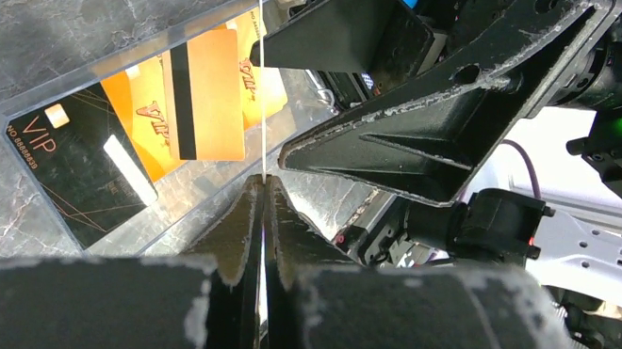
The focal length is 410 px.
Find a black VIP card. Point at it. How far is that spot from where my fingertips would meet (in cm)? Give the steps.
Where the fingertips would meet: at (263, 183), depth: about 14.9 cm
Black VIP card: at (70, 140), depth: about 21.8 cm
Ahead = object depth - fingertip depth = 21.8 - 14.9 = 6.9 cm
Right of the fingertips: about -10.5 cm
Down from the fingertips: about -1.5 cm
Straight-line distance = sqrt(ahead^2 + right^2 + down^2) = sqrt(6.9^2 + (-10.5)^2 + (-1.5)^2) = 12.7 cm
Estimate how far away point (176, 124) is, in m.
0.28
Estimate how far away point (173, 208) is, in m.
0.30
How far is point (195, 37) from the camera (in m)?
0.27
